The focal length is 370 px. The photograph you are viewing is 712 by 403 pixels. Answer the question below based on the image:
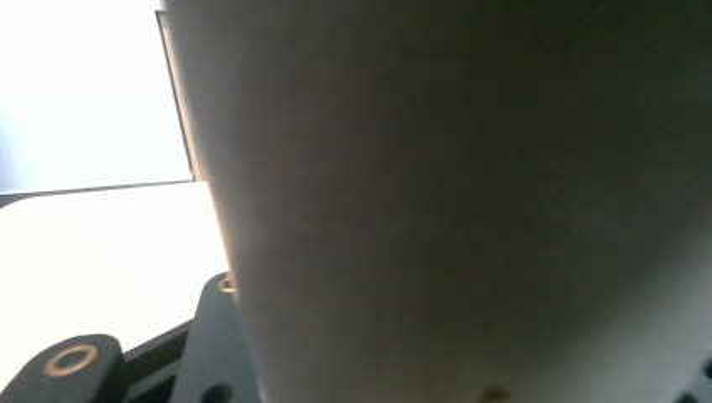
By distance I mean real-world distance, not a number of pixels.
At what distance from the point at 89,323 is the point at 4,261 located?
0.367ft

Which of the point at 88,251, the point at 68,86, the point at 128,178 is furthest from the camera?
the point at 128,178

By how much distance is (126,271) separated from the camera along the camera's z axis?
0.906ft

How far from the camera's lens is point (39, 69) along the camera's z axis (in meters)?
1.185

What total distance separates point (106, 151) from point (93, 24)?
447mm

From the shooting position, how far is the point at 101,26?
1167 mm

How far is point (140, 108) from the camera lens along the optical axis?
4.342 feet

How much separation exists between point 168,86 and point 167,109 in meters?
0.089

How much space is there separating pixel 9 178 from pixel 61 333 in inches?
61.50

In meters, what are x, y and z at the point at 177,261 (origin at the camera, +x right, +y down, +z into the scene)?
(-0.142, 0.047, 0.289)

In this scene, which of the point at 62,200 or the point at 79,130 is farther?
the point at 79,130

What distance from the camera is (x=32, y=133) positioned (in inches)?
50.16

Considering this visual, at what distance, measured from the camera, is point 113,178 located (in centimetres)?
142.7

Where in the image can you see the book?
[469,202]

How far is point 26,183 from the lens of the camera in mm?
1356

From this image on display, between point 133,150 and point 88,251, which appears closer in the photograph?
point 88,251

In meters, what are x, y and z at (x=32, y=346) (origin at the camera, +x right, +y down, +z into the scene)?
(-0.195, 0.087, 0.218)

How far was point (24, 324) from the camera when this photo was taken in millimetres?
231
